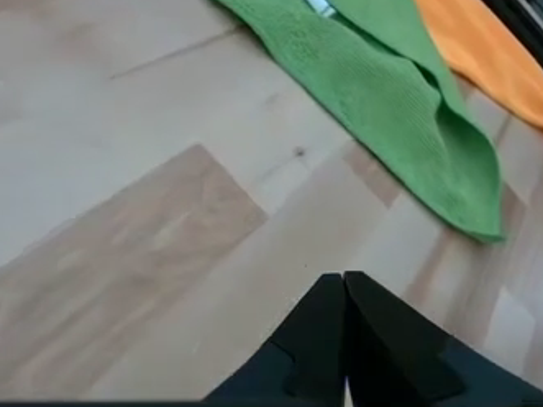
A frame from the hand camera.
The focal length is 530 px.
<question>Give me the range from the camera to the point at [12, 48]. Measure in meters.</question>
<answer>approximately 0.209 meters</answer>
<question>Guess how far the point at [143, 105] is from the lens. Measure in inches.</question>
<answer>approximately 9.1 inches</answer>
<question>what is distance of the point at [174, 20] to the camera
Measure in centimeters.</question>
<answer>approximately 27.3 centimeters</answer>
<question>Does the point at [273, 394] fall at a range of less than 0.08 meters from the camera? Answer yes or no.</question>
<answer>yes</answer>
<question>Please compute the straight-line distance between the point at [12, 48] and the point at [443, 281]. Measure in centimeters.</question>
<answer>approximately 23.7 centimeters</answer>
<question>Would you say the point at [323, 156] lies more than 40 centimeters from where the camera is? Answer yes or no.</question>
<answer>no</answer>
